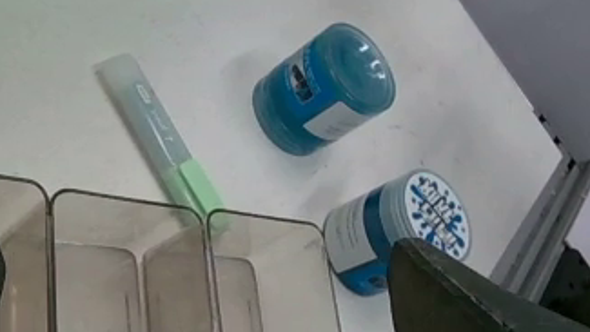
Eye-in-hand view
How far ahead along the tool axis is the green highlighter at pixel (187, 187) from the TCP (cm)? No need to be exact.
17
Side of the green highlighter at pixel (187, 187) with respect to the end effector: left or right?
left
